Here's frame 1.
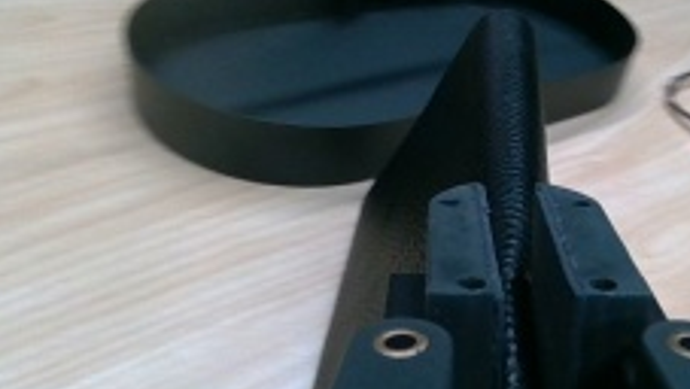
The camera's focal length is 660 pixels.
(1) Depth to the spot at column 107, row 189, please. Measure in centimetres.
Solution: 26.6
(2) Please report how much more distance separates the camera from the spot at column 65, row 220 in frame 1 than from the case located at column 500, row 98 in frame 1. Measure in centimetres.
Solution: 8.7
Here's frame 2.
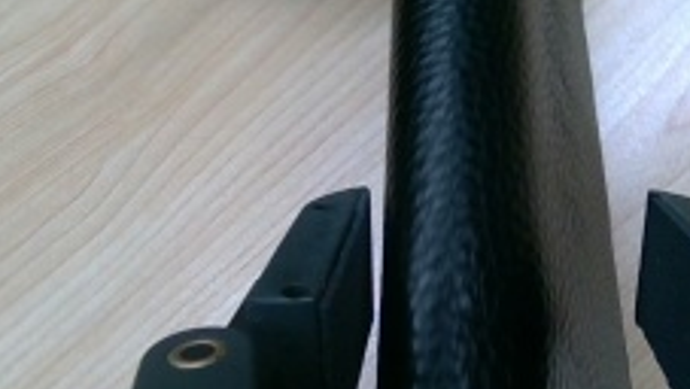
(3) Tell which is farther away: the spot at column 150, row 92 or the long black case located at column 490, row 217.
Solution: spot at column 150, row 92
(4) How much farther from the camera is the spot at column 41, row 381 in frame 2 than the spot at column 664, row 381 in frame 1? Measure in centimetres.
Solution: 15.3
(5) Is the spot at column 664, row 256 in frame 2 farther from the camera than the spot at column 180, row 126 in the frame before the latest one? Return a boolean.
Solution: false
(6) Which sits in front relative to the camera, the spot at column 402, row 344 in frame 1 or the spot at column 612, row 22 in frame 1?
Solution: spot at column 402, row 344 in frame 1
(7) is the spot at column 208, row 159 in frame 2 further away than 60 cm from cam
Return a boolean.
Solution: false
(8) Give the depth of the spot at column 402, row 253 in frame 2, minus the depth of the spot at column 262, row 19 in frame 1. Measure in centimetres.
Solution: -30.3
